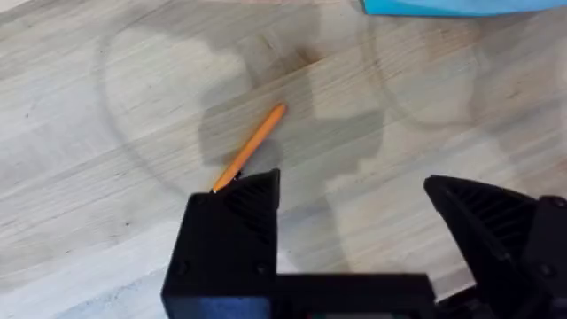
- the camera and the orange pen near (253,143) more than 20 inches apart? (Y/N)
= N.
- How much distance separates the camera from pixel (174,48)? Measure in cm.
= 29.1
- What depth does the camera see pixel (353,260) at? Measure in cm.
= 38.8
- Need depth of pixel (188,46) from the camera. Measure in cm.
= 29.2
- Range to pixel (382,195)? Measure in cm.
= 37.1
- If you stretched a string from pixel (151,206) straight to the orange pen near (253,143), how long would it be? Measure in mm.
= 122
